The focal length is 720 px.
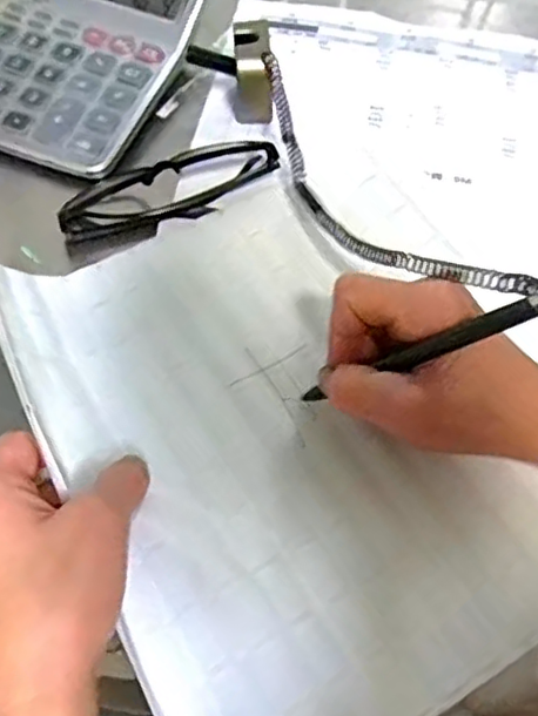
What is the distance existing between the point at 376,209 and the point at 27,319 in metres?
0.21

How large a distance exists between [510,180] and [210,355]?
0.23 m

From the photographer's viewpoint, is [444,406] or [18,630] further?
[444,406]

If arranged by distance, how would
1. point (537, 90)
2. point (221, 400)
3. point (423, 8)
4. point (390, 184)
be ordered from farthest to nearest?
point (423, 8), point (537, 90), point (390, 184), point (221, 400)

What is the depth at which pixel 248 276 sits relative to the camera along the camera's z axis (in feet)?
1.35

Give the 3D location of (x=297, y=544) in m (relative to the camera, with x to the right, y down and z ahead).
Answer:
(0.013, 0.085, 0.326)

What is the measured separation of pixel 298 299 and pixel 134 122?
159 millimetres

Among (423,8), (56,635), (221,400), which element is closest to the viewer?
(56,635)

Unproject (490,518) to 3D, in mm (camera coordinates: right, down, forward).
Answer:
(104, 75, 338)

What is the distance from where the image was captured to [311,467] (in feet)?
1.16

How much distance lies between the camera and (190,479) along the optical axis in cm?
33.9

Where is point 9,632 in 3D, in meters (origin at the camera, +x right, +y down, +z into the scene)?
(-0.092, 0.097, 0.252)

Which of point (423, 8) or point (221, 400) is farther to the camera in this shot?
point (423, 8)

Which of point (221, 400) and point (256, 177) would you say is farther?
point (256, 177)

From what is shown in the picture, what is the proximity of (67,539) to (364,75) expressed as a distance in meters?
0.38

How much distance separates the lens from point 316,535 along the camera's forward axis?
1.083 ft

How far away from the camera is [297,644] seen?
298mm

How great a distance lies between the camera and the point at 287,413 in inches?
14.43

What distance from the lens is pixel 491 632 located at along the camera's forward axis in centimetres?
30.8

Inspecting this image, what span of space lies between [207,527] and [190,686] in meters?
0.07

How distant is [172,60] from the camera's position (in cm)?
45.8

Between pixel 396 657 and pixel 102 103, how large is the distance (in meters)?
0.36

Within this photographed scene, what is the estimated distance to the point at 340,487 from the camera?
34.7 cm
